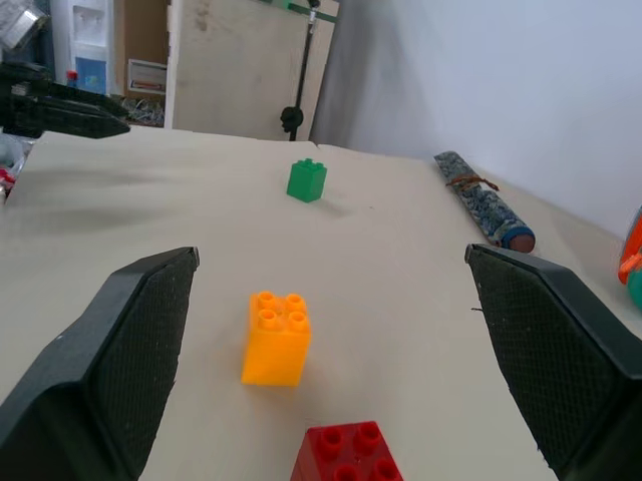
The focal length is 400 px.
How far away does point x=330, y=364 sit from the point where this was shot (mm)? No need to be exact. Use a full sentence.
By my estimate, point x=330, y=364 is 247 millimeters from the camera.
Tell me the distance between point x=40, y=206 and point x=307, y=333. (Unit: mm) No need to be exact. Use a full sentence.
The direct distance between point x=40, y=206 and point x=307, y=333 works out to 264 millimeters.
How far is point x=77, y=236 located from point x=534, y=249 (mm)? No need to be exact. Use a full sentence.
Point x=77, y=236 and point x=534, y=249 sit about 521 millimeters from each other.
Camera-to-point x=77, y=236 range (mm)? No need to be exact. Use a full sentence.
Measured from the camera, point x=77, y=236 is 308 millimeters away.
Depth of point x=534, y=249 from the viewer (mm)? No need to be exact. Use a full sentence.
The camera sees point x=534, y=249 at a depth of 521 millimeters.
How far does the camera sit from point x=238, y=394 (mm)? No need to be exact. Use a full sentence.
Point x=238, y=394 is at a depth of 213 millimeters.
